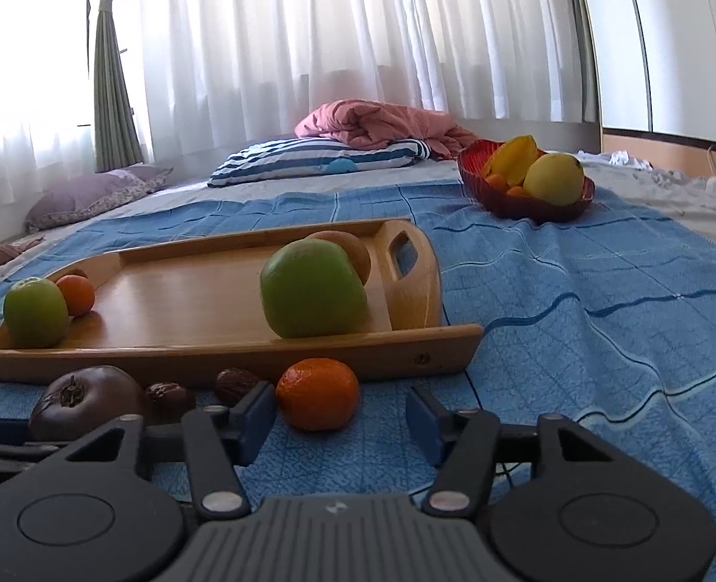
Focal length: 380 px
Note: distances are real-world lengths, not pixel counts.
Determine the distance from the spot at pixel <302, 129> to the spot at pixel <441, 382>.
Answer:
About 53.3 inches
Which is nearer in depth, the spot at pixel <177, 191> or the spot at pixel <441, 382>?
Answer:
The spot at pixel <441, 382>
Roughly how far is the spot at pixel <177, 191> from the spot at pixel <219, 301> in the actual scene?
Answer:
About 50.6 inches
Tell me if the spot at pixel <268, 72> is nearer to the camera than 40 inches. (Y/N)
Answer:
N
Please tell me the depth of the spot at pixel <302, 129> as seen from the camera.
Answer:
About 53.3 inches
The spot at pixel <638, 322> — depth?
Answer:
About 8.3 inches
